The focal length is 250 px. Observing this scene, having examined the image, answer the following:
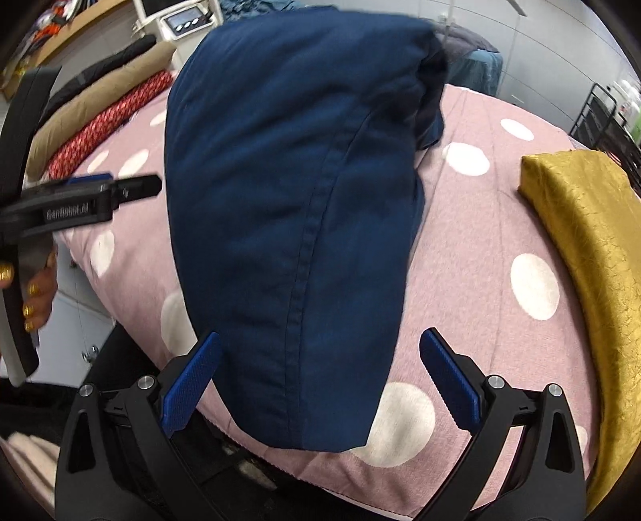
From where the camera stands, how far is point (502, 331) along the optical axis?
171mm

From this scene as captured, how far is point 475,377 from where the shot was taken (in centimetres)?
6.9

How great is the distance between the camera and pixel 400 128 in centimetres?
12.1

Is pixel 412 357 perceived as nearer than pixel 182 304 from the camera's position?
Yes

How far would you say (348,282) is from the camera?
0.396 feet

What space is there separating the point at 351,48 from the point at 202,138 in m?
0.103

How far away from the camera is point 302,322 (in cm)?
11.7

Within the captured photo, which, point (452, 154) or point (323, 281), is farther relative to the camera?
point (452, 154)

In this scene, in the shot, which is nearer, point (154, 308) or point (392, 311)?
point (392, 311)

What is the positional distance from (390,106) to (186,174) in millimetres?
130

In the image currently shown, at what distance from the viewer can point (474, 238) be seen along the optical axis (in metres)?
0.219

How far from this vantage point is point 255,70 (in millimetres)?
106

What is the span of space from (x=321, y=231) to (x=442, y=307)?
14.1 cm

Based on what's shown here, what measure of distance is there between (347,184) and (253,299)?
0.241 feet

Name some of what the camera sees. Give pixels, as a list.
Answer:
- folded gold cloth [593,257]

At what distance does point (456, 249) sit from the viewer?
0.708 feet

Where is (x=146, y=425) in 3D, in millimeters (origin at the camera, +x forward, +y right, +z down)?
(44, -48, 46)

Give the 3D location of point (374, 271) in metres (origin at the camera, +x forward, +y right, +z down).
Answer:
(0.125, 0.028, 0.006)
